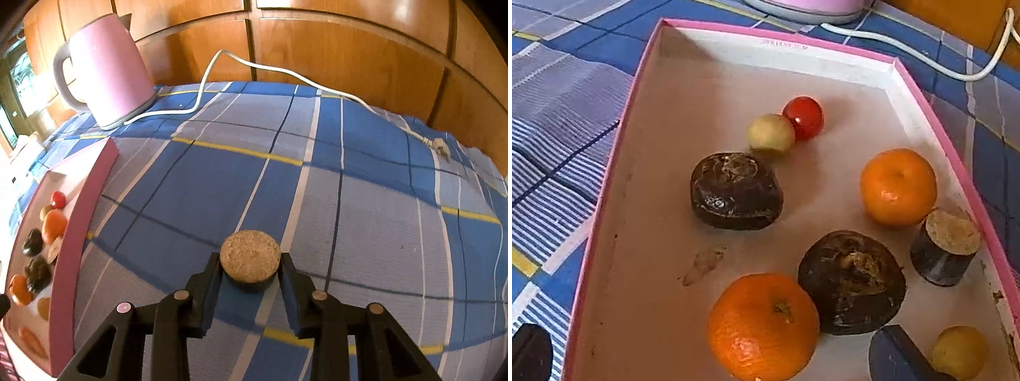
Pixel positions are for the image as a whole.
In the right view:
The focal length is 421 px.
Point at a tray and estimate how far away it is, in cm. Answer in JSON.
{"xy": [603, 209], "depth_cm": 16.7}
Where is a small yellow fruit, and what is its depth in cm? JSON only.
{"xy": [960, 353], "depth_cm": 14.3}
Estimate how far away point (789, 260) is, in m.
0.192
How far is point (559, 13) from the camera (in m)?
0.361
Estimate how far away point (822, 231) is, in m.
0.206
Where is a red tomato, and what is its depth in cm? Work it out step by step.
Location: (804, 117)
Edges: (793, 98), (816, 136)
Size in the image = √((816 − 793)² + (136 − 98)²) = 44 px
Real size ≈ 2.6 cm
Depth = focal length × real size / size in the image = 421 × 2.6 / 44 = 24.9 cm
